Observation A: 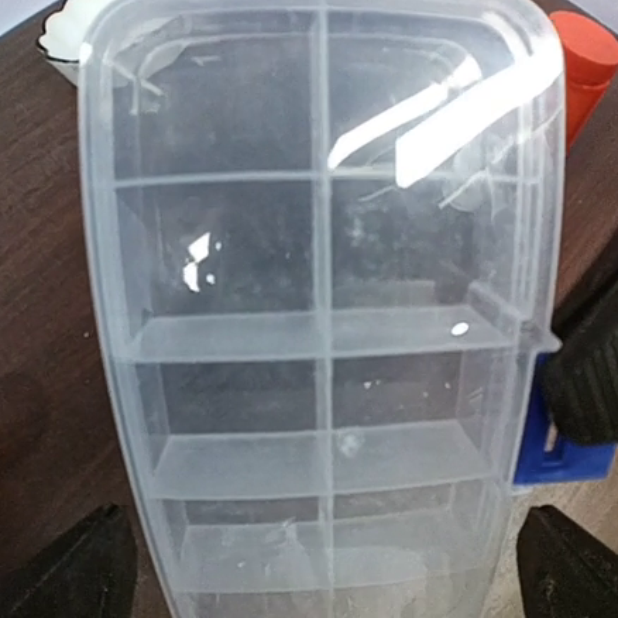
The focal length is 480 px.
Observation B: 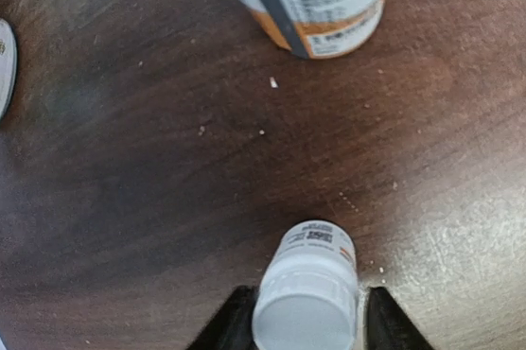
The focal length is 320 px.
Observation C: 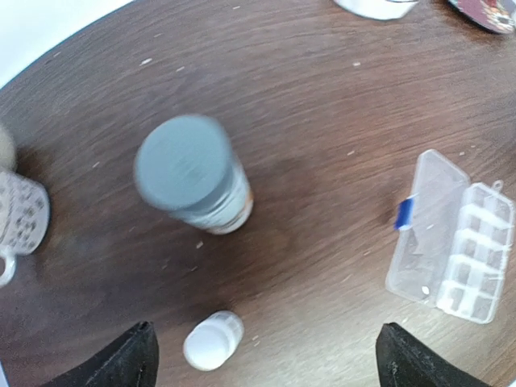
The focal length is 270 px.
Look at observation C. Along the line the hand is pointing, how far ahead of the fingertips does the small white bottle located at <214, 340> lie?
About 0.044 m, forward only.
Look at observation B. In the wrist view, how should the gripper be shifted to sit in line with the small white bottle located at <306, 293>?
Roughly 0.001 m to the left and 0.020 m up.
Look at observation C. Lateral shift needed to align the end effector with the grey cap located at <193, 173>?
It's 0.037 m to the left.
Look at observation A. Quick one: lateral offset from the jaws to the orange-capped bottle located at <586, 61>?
0.145 m to the right.
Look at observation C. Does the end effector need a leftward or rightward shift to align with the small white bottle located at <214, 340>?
I'm going with left.
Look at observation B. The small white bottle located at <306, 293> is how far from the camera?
Maybe 0.074 m.
